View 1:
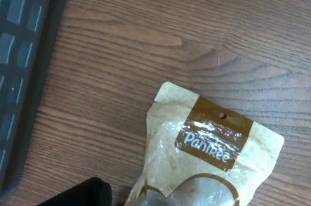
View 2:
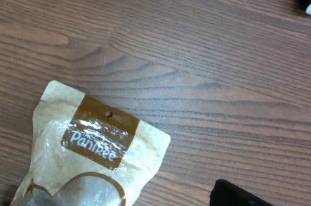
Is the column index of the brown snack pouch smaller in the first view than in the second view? No.
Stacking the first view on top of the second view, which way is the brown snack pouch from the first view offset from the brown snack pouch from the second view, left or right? Right.
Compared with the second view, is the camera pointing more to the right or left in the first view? Left.
